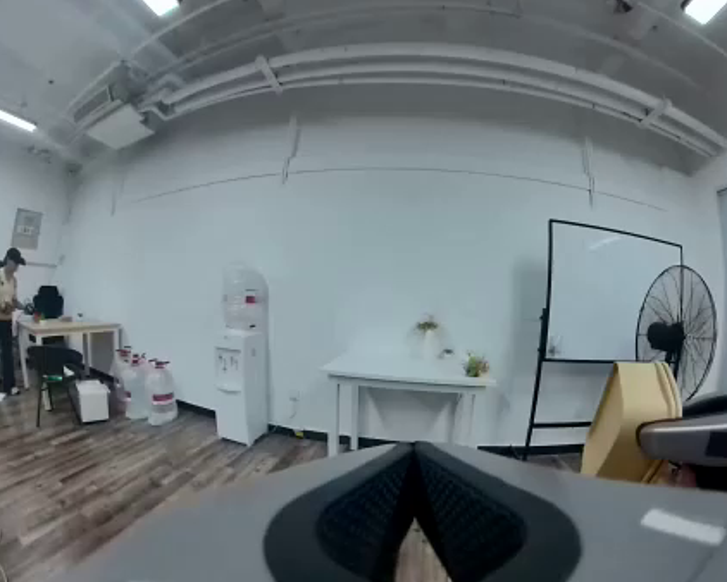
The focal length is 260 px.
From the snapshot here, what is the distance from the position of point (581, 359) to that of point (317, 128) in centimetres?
279.0

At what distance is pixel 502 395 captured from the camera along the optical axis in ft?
5.421

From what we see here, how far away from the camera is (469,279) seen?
1.784 meters

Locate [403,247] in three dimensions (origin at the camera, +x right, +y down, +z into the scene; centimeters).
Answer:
(29.4, -33.0, 190.9)

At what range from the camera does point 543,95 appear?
4.850 ft

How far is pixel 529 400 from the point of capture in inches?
62.95

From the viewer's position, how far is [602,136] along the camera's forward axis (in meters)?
1.644

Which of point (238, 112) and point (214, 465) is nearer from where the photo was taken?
point (214, 465)

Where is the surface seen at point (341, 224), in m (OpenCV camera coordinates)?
(-0.172, -0.515, 2.029)

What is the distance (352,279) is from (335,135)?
1297mm

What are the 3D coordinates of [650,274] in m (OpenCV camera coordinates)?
(2.054, -0.181, 1.204)

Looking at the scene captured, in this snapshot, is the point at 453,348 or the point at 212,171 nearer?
the point at 453,348

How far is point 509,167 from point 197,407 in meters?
3.481

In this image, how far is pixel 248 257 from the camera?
2183 mm

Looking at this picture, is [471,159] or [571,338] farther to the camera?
[471,159]

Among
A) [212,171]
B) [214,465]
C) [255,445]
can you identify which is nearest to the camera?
[214,465]

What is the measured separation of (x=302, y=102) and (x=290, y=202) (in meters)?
1.080

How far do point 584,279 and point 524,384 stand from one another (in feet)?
2.930

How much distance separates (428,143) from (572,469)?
9.225ft

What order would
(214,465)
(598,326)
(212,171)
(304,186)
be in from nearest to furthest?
(598,326) < (214,465) < (304,186) < (212,171)

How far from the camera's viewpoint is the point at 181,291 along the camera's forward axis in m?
2.324

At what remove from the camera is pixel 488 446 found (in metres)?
1.621

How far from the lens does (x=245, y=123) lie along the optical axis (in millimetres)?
2380
